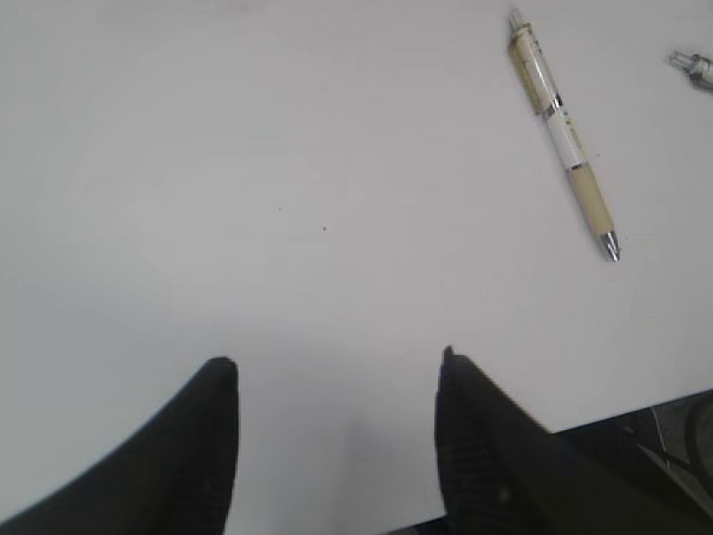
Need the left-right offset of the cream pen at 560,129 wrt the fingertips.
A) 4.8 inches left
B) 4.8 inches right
B
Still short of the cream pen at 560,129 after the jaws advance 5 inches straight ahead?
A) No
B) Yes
B
